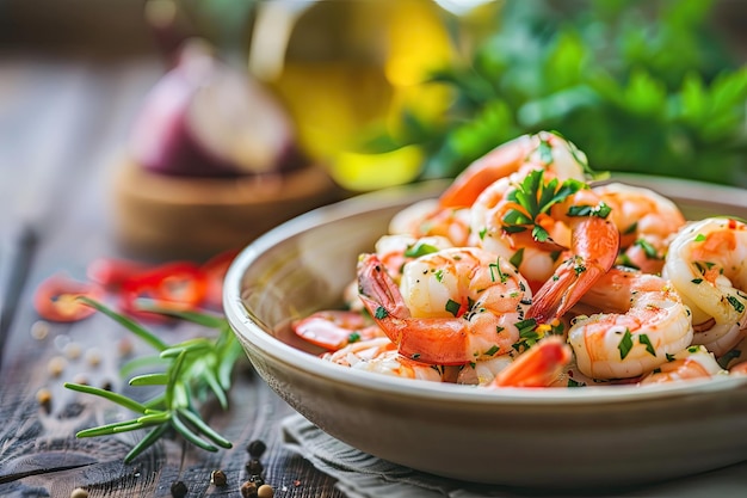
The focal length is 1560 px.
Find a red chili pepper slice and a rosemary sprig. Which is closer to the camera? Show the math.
Red chili pepper slice: at (165, 289), depth: about 66.2 cm
Rosemary sprig: at (176, 380), depth: about 52.6 cm
Compare the depths: 52.6 < 66.2
Closer: rosemary sprig
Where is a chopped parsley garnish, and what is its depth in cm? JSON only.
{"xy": [536, 202], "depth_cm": 48.9}
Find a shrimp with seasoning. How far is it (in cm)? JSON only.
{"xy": [448, 305], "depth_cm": 47.2}
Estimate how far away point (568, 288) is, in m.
0.47
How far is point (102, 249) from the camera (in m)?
0.73
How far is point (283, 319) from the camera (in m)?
0.53
